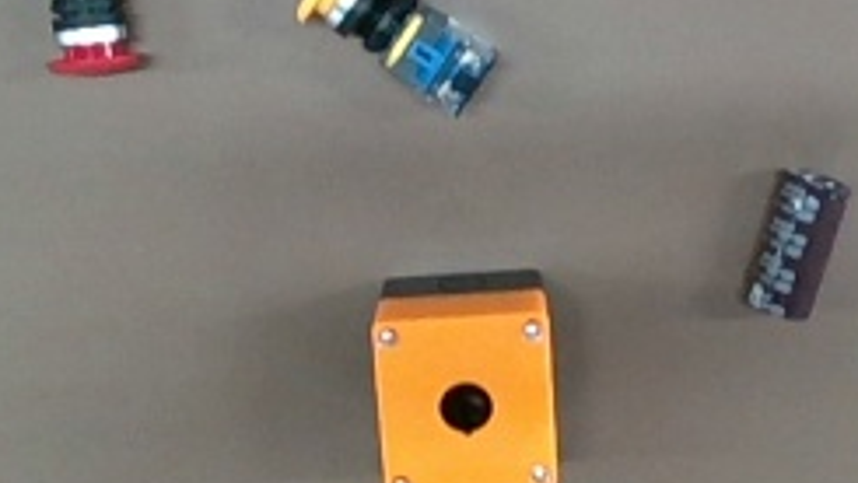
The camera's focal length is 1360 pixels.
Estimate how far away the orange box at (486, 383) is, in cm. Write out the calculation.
Actual size ≈ 7.1 cm
Endpoints: (376, 390), (551, 379)
Apparent size = sqrt((551 - 376)^2 + (390 - 379)^2) = 175 px
Distance from the camera = focal length * actual size / apparent size = 1360 * 7.1 / 175 = 55.2 cm
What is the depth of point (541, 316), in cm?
55.2
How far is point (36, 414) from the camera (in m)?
0.615
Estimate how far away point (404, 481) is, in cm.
56.1
